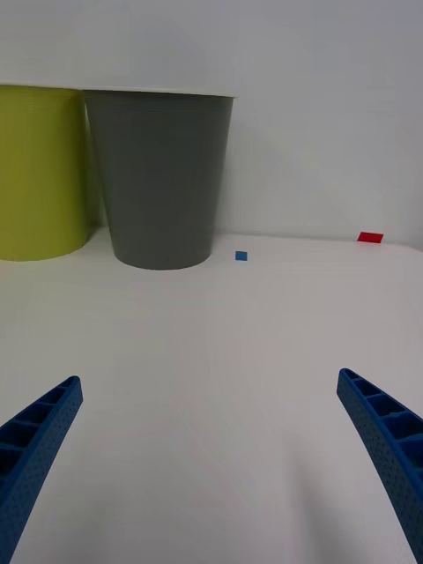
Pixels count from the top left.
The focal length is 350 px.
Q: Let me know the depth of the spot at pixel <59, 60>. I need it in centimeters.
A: 53.0 cm
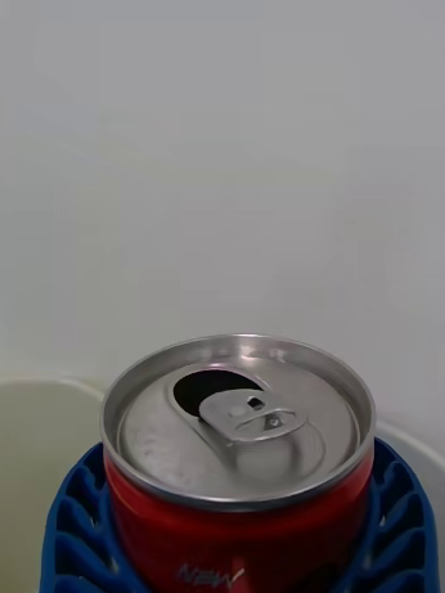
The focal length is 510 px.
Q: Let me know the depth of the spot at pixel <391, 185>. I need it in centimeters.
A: 25.9 cm
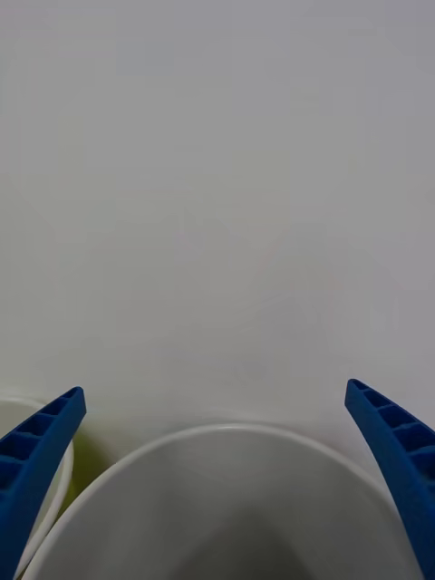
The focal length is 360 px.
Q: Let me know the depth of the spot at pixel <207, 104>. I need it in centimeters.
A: 21.3 cm
